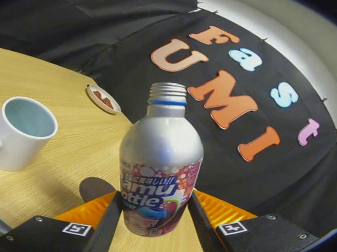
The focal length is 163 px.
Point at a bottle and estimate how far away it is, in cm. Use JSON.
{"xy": [160, 160], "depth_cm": 10.4}
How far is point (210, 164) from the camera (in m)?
0.79
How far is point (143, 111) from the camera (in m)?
0.92
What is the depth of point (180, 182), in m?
0.11
